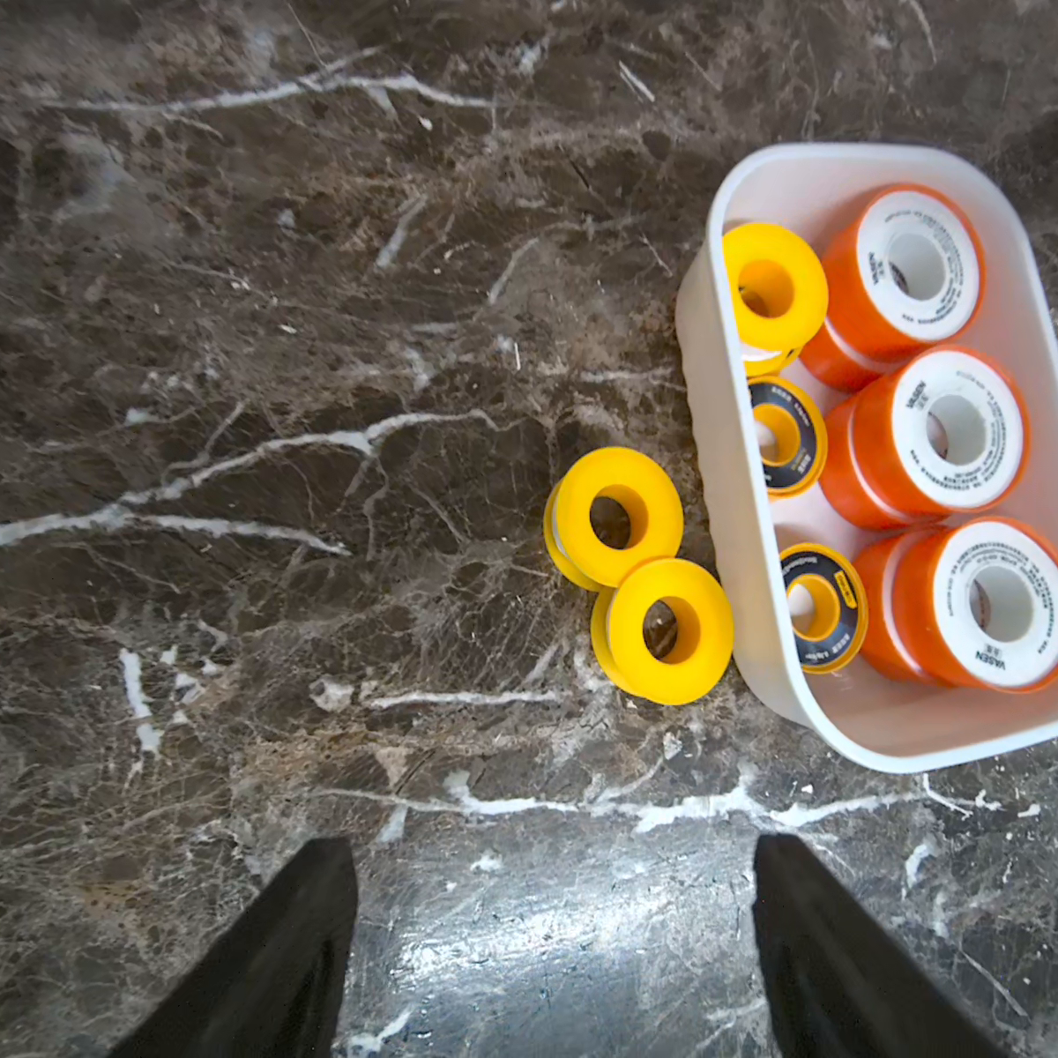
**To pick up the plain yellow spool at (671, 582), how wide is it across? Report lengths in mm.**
57 millimeters

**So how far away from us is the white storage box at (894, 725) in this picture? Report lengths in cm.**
26.3 centimeters

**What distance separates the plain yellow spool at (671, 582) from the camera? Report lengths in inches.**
10.1 inches

